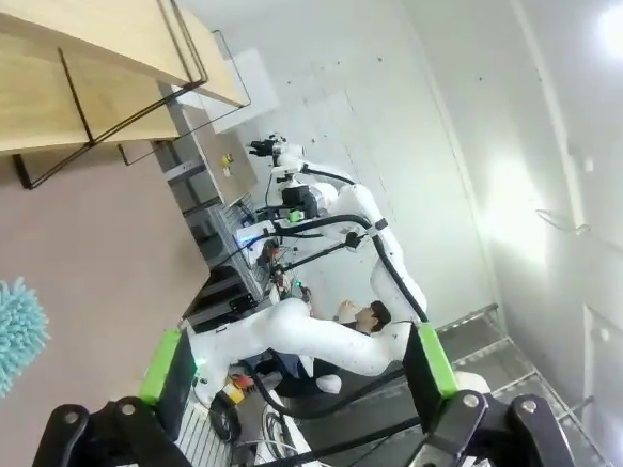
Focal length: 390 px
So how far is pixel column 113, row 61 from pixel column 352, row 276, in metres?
3.79
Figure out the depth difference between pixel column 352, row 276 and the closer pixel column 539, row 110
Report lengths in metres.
2.00
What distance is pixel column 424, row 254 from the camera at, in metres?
3.92
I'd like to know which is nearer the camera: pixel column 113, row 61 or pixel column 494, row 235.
pixel column 113, row 61
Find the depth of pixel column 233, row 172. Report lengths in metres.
2.33
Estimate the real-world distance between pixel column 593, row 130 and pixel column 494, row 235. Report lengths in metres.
2.04
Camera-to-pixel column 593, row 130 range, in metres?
1.54
